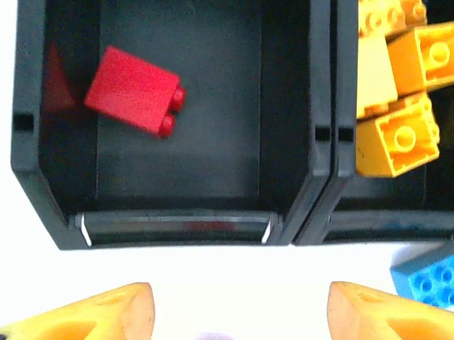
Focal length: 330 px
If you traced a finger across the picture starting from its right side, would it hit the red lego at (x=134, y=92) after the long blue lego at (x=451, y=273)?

yes

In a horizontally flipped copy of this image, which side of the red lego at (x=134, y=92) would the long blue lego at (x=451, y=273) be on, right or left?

left

